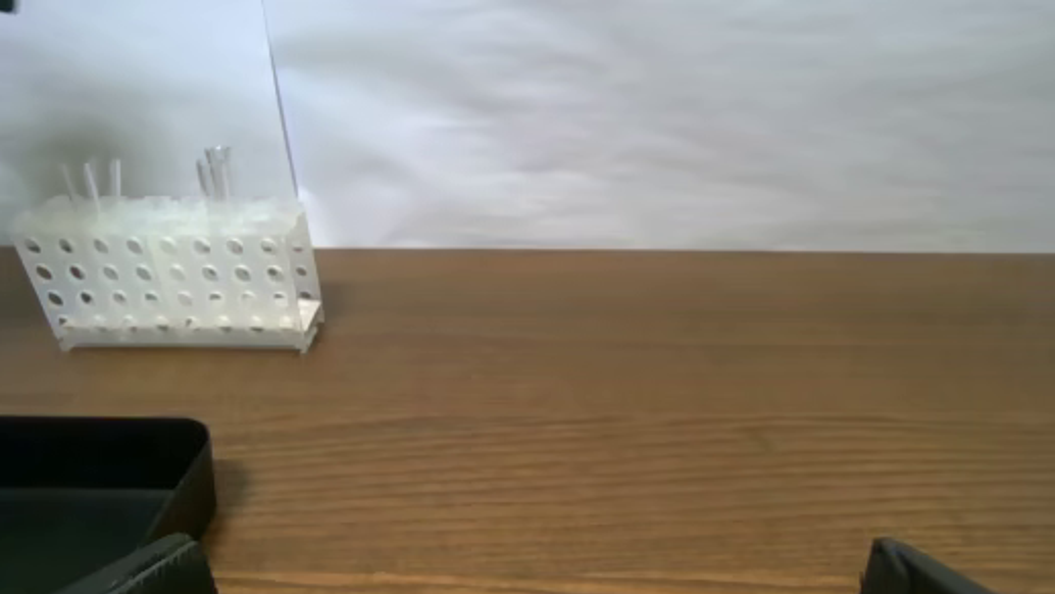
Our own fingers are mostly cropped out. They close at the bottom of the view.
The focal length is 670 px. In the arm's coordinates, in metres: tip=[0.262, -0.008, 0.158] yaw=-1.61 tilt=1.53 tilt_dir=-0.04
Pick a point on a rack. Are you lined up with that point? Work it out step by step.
Rack: at (170, 276)
Going straight down, the gripper lands: below the picture
Offset right in the picture ≈ -0.252 m
Offset up in the picture ≈ 0.344 m
Picture right, in the arm's axes = (cos(yaw), sin(yaw)) = (cos(-1.61), sin(-1.61)) = (-0.039, -0.999)
Picture up, in the arm's axes = (-sin(yaw), cos(yaw)) = (0.999, -0.039)
Move = offset right · picture right + offset up · picture up = -0.252 · (-0.039, -0.999) + 0.344 · (0.999, -0.039) = (0.353, 0.238) m
New position = tip + move = (0.262, -0.008) + (0.353, 0.238) = (0.615, 0.230) m
Length of the move = √(0.353² + 0.238²) = 0.426 m
Lined up (within 0.02 m)? 0.426 ≥ 0.02, so no
